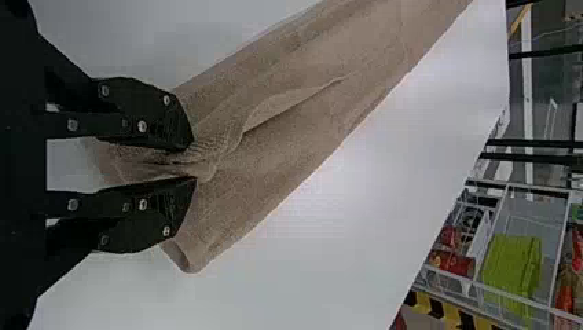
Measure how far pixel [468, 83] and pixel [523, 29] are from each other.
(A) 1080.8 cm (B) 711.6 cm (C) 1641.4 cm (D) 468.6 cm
(D)
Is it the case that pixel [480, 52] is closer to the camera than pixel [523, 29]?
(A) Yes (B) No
(A)
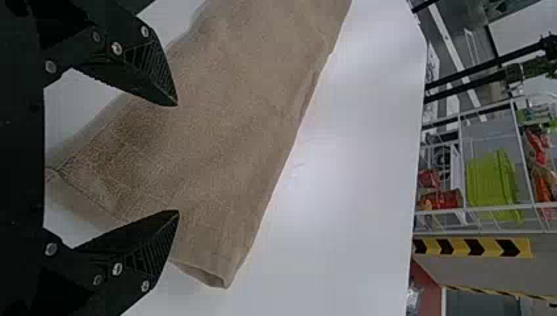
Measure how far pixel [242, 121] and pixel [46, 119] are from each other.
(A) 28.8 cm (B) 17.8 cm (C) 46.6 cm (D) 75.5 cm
(B)
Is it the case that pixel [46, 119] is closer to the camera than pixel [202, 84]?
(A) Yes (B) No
(A)
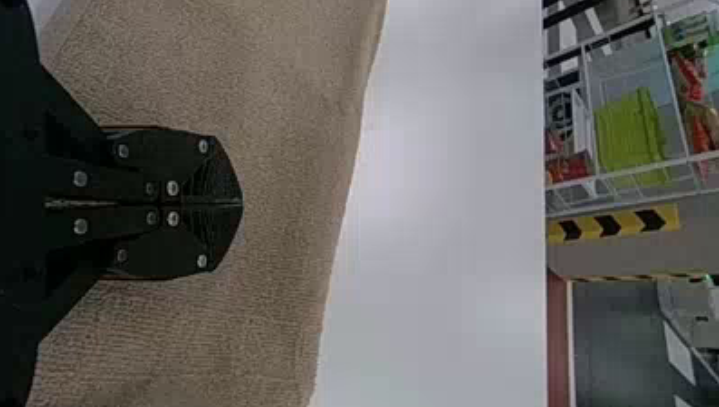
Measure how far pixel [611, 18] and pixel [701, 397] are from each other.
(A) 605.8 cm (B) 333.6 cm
(A)
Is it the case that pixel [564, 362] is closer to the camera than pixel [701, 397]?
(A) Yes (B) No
(A)
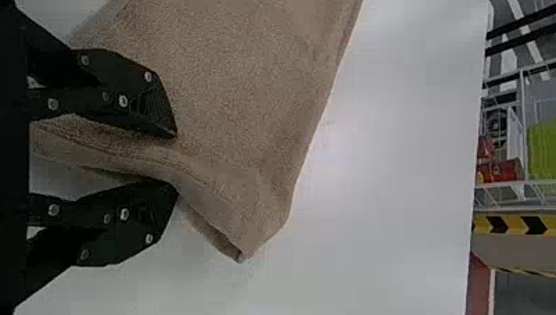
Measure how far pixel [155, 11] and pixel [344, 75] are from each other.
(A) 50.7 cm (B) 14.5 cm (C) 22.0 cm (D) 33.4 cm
(C)
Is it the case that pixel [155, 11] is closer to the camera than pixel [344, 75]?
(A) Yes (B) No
(A)
